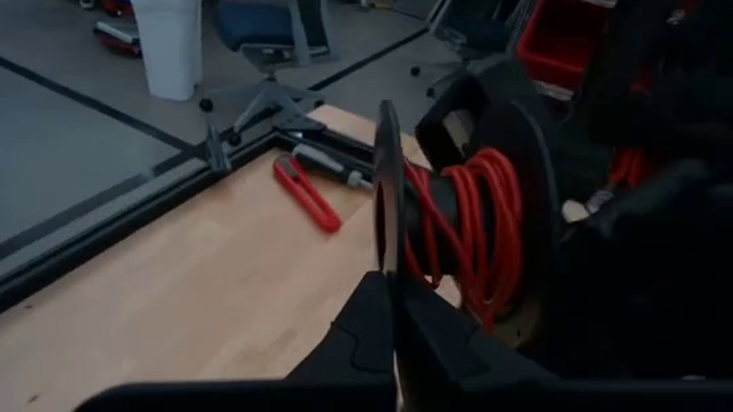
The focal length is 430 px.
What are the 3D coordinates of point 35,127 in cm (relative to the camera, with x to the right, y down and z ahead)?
(-152.9, -36.0, 194.1)

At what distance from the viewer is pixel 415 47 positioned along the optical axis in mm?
3832

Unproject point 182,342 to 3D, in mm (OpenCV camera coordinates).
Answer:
(-156, 116, 355)

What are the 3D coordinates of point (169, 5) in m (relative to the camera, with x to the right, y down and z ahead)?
(-0.956, -0.968, 2.073)

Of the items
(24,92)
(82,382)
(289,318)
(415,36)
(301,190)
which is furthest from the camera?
(415,36)

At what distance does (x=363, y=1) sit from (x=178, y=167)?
351.8 cm

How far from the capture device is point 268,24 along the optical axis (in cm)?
192.8

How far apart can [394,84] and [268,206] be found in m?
2.71

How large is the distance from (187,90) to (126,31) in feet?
2.54

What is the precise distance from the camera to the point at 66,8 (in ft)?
10.53

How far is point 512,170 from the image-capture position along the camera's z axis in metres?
0.12

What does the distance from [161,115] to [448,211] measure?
7.883 feet

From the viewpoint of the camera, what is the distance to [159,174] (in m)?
1.82

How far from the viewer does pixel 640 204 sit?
128mm

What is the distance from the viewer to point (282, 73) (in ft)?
9.38

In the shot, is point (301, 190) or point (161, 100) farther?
point (161, 100)

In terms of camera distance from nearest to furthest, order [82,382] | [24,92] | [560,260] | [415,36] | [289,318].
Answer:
[560,260] → [82,382] → [289,318] → [24,92] → [415,36]

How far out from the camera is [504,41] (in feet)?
9.03

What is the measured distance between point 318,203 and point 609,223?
419mm

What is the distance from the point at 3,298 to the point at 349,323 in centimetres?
40.6

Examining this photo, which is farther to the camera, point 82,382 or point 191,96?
point 191,96

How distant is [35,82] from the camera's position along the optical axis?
225.9 cm

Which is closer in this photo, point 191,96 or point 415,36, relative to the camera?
point 191,96
